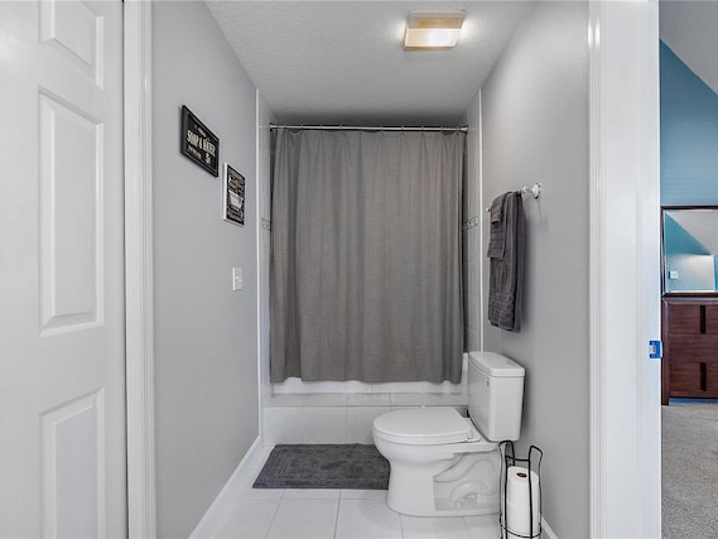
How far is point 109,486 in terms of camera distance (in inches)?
52.4

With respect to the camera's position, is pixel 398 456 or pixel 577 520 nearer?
pixel 577 520

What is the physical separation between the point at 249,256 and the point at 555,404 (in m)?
1.80

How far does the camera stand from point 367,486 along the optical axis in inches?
92.6

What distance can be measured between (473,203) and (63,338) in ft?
8.14

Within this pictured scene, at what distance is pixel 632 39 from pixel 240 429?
7.96 ft

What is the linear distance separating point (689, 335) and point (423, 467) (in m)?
2.88

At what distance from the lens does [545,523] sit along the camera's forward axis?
1.75 meters

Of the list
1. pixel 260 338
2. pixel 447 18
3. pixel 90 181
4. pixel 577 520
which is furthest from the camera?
pixel 260 338

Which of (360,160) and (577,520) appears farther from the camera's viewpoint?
(360,160)

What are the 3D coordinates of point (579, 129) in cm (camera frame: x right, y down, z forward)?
(75, -47, 148)

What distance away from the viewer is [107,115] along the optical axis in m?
1.31

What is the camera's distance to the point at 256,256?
2802 millimetres

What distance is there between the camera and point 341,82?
8.89 feet

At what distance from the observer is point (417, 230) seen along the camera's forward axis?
3269mm

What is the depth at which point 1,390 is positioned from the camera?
0.94 metres

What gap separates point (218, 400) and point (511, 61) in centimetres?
217

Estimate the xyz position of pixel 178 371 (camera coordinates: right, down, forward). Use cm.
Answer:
(-66, 38, 165)

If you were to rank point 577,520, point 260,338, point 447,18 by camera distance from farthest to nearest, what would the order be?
point 260,338
point 447,18
point 577,520

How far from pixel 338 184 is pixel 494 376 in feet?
6.17

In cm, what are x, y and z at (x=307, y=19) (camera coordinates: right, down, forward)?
(-24, -114, 203)

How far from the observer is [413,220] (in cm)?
326

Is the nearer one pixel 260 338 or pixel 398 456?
pixel 398 456
